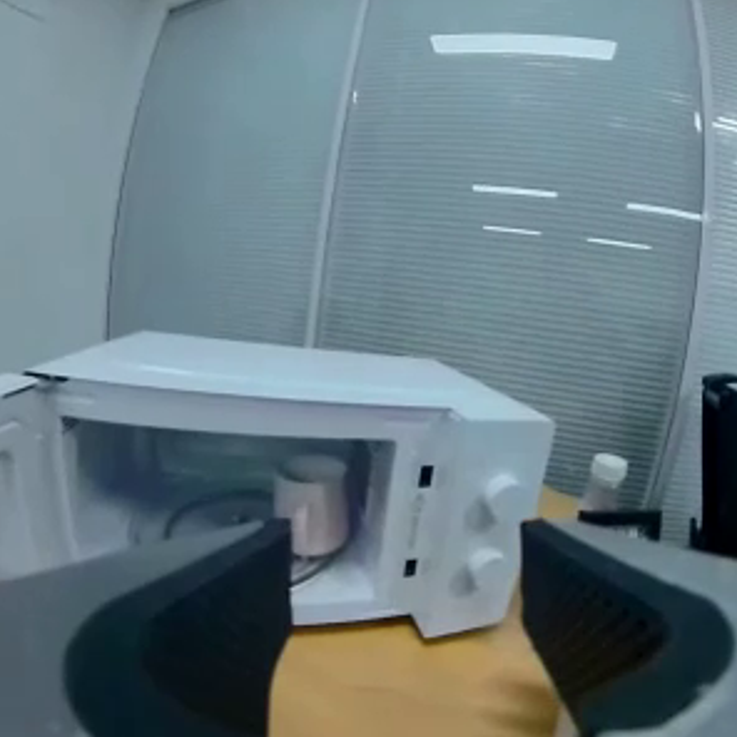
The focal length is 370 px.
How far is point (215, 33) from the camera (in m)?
1.21
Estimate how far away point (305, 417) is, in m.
0.29
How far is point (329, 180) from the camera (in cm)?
111.8
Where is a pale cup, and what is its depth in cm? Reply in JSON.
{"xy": [314, 506], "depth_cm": 35.4}
